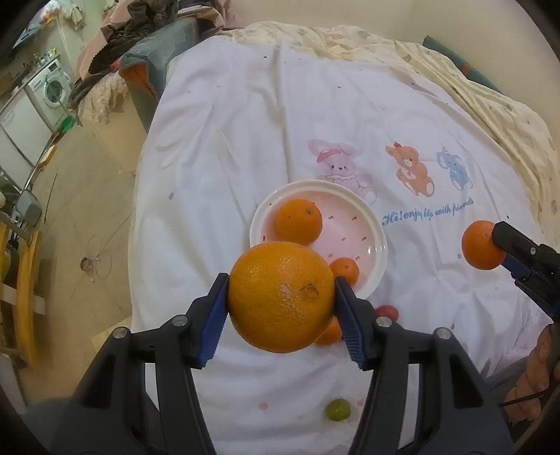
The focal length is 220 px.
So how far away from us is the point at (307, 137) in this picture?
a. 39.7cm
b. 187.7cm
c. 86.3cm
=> a
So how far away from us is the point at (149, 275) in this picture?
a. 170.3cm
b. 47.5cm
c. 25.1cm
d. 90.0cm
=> c
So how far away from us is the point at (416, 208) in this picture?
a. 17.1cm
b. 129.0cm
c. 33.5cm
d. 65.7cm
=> c
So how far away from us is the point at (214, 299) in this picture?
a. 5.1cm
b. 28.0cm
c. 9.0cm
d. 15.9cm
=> c
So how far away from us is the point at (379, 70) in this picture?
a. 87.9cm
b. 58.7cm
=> b
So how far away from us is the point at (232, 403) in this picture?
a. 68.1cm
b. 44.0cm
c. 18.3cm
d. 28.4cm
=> c
